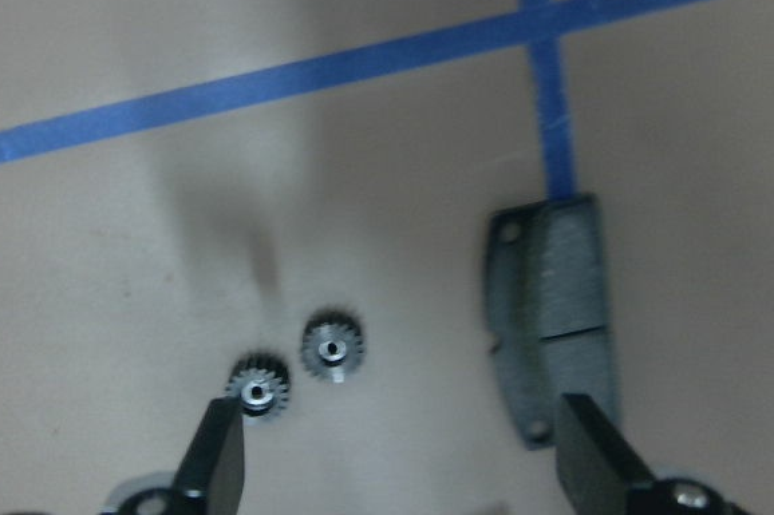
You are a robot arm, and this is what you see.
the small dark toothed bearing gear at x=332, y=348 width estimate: 21 millimeters
